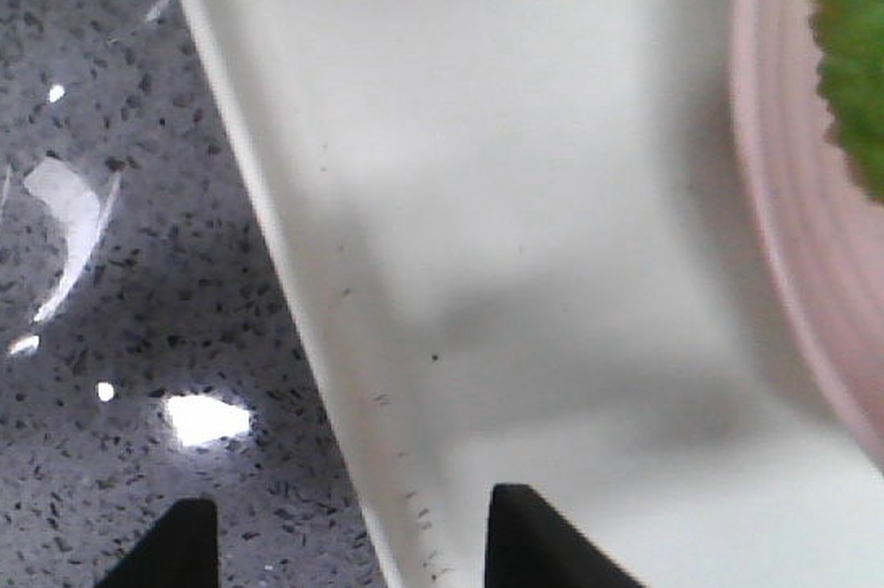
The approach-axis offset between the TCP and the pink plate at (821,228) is 1.1 in.
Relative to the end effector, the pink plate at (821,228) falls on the right.
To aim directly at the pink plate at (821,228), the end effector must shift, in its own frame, up.
